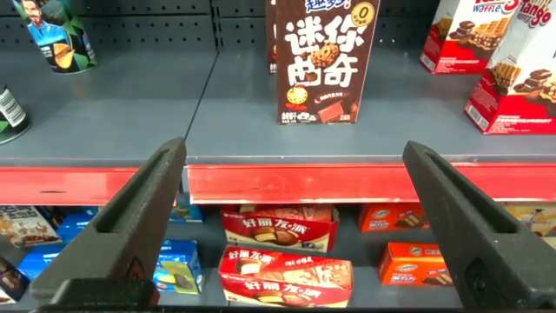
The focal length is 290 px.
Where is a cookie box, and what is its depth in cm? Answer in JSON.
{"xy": [321, 60], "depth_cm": 27.7}
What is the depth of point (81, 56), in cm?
42.9
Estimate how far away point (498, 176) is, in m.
0.294
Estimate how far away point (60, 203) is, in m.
0.298
